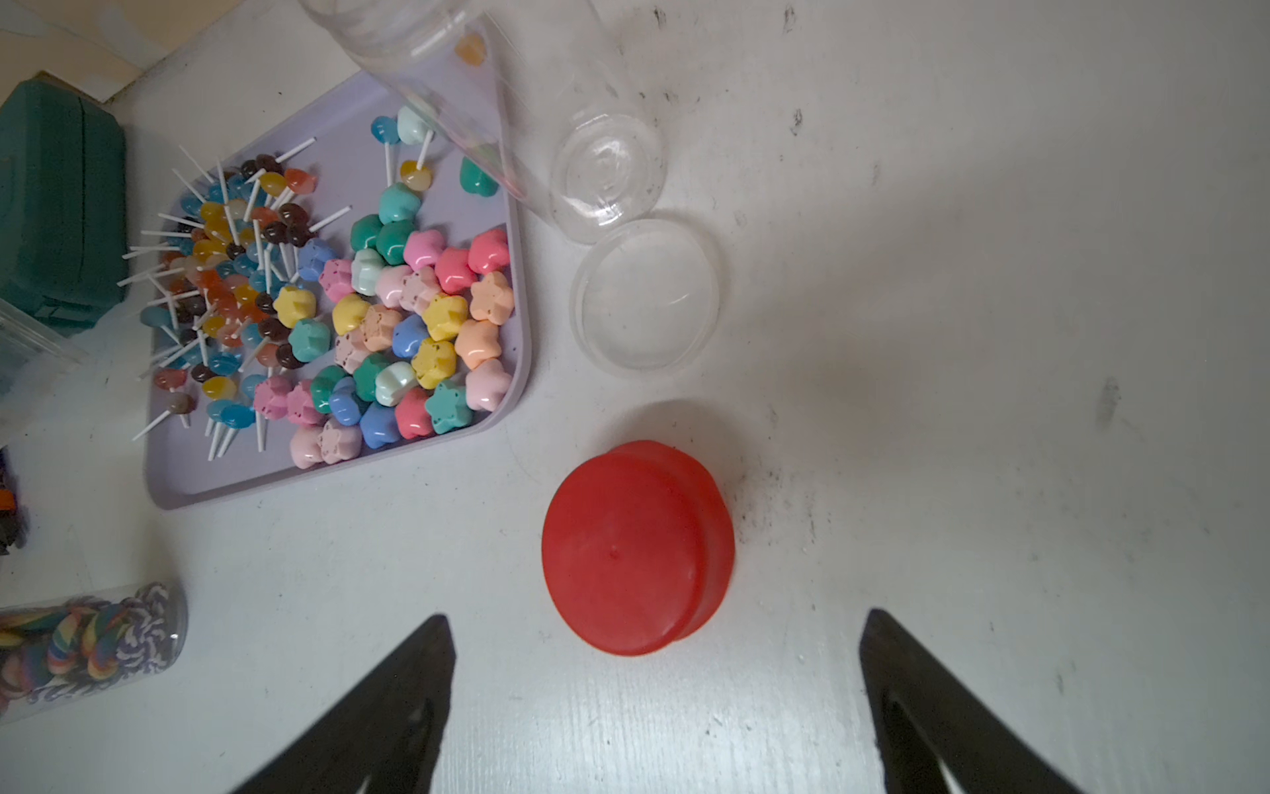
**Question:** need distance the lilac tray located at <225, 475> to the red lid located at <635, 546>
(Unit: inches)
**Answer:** 11.6 in

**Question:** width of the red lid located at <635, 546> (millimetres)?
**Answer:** 72 mm, roughly.

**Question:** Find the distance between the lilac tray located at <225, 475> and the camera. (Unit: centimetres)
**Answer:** 28.4 cm, roughly.

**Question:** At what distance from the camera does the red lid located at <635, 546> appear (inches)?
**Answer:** It's 6.1 in away.

